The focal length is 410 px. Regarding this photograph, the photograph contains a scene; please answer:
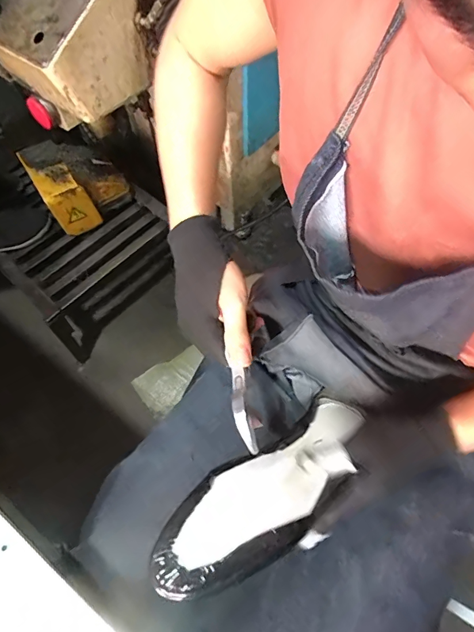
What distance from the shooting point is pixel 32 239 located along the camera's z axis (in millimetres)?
1134

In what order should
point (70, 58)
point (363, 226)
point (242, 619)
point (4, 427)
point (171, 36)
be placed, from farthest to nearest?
1. point (4, 427)
2. point (70, 58)
3. point (171, 36)
4. point (242, 619)
5. point (363, 226)

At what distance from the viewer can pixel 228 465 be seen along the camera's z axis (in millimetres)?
383

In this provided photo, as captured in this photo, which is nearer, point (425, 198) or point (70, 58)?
point (425, 198)

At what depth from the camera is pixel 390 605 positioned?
0.360 metres

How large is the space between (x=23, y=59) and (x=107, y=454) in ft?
3.214

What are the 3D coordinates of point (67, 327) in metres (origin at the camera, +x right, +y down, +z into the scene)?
(-0.478, 0.032, 1.152)

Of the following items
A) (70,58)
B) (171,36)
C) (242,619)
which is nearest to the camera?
(242,619)

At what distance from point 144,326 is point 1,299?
42.3 cm

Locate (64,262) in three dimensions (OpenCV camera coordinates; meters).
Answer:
(-0.469, -0.144, 1.111)

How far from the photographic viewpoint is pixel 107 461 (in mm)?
1195

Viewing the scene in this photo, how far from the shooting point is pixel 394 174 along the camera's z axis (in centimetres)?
26.9

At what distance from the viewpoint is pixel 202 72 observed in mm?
400

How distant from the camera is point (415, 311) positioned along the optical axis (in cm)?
30.8

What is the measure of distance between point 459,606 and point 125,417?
1.015 m

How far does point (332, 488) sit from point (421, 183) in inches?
10.79

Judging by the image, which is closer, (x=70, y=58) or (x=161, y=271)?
(x=70, y=58)

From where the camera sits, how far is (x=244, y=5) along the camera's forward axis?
1.073 ft

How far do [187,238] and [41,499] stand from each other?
101.7 centimetres

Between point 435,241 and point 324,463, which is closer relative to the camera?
point 435,241

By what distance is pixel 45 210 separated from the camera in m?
1.183

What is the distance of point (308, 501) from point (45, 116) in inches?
34.43

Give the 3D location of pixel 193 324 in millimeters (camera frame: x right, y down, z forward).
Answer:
(-38, 8, 360)
